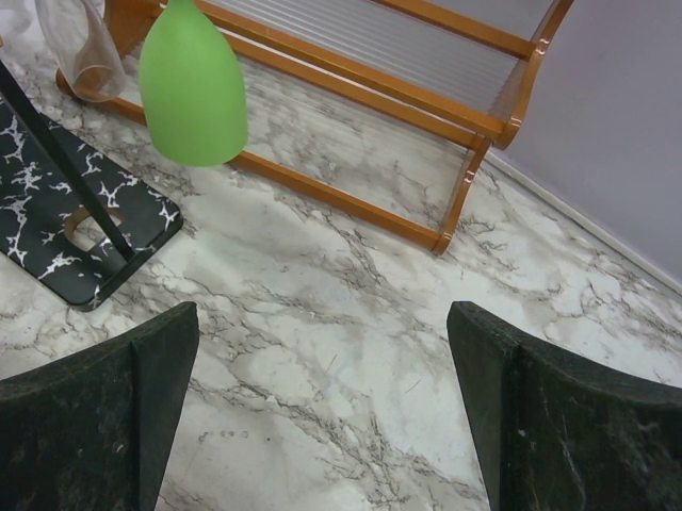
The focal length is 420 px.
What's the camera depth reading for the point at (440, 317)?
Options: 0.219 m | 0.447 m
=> 0.447 m
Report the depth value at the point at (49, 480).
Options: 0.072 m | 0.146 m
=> 0.072 m
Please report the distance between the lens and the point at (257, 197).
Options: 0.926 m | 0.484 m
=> 0.484 m
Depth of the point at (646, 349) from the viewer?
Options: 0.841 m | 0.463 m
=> 0.463 m
